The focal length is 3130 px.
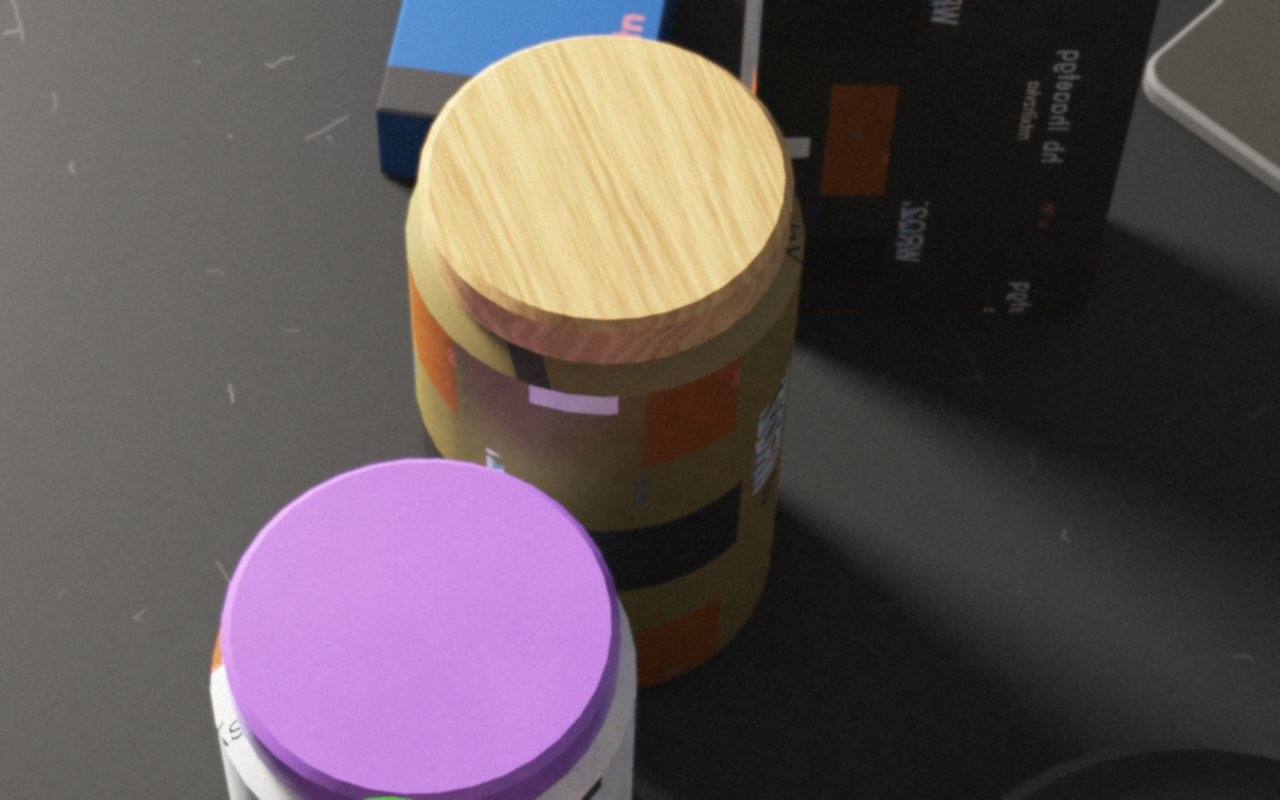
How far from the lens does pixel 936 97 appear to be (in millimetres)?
740

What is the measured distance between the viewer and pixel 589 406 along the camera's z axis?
64.2 centimetres

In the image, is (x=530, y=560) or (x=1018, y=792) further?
(x=1018, y=792)

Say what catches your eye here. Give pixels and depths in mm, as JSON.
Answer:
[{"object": "jar", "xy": [425, 646], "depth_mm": 627}]

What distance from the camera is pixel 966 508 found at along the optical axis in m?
0.781

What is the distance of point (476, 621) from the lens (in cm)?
63.1

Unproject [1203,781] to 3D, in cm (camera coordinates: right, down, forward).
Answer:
(12.7, 8.6, 70.8)

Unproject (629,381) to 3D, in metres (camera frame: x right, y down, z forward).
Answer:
(-0.002, -0.004, 0.638)

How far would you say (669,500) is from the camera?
676 mm

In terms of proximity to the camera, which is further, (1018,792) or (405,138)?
(405,138)

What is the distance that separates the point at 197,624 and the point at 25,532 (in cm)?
5.1

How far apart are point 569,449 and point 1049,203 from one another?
177mm

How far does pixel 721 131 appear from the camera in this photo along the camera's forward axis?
0.652 m

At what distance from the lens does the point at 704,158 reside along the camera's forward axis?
64.8cm

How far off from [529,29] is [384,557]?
231 mm

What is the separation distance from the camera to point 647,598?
27.92 inches

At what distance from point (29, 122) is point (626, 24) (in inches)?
6.42
